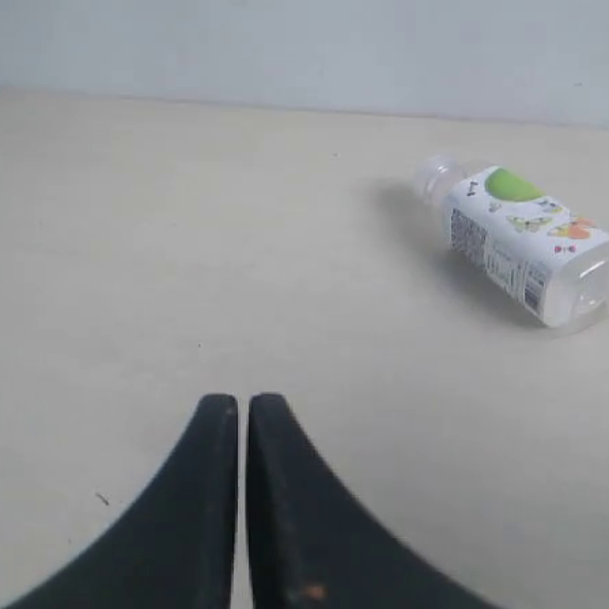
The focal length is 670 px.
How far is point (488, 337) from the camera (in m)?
0.481
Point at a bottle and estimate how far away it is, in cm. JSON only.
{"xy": [543, 252], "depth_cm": 44.3}
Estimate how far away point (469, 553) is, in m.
0.380
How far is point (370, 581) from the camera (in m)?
0.065
